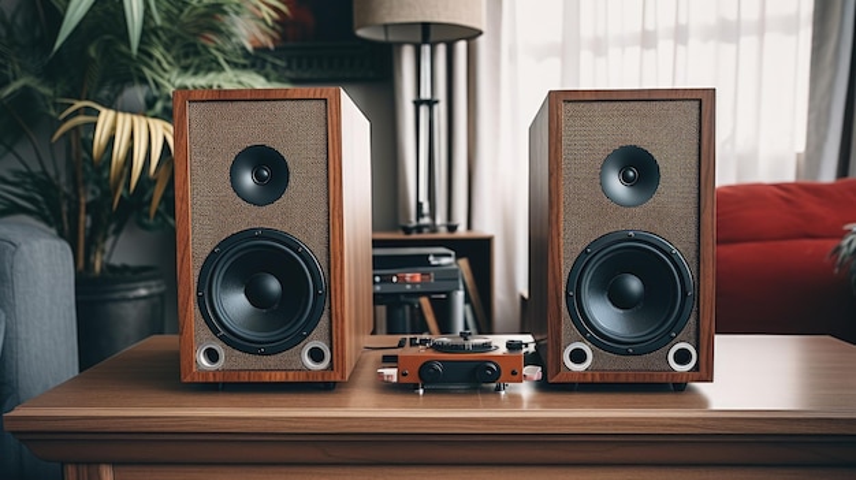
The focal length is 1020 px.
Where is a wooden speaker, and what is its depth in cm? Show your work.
Location: (272, 235)
Endpoints: (270, 90), (275, 380)
Apparent span = sqrt((275 - 270)^2 + (380 - 90)^2) = 290 px
True span: about 37.6 cm
Distance from the camera = focal length * true span / apparent span = 1020 * 37.6 / 290 = 132.2 cm
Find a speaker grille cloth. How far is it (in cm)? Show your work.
Location: (651, 215)
Endpoints: (629, 368), (632, 103)
Apparent span = sqrt((632 - 629)^2 + (368 - 103)^2) = 265 px
True span: about 34.2 cm
Distance from the camera = focal length * true span / apparent span = 1020 * 34.2 / 265 = 131.6 cm
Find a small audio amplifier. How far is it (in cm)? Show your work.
Location: (462, 361)
Endpoints: (378, 369), (538, 367)
Apparent span = sqrt((538 - 378)^2 + (369 - 367)^2) = 160 px
True span: about 20.9 cm
Distance from the camera = focal length * true span / apparent span = 1020 * 20.9 / 160 = 133.2 cm
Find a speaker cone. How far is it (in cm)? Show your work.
Location: (261, 291)
Endpoints: (200, 272), (323, 309)
Apparent span = sqrt((323 - 200)^2 + (309 - 272)^2) = 128 px
True span: about 16.8 cm
Distance from the camera = focal length * true span / apparent span = 1020 * 16.8 / 128 = 133.9 cm
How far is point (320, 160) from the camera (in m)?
1.311
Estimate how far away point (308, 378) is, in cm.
133.2
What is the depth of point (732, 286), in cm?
229.0
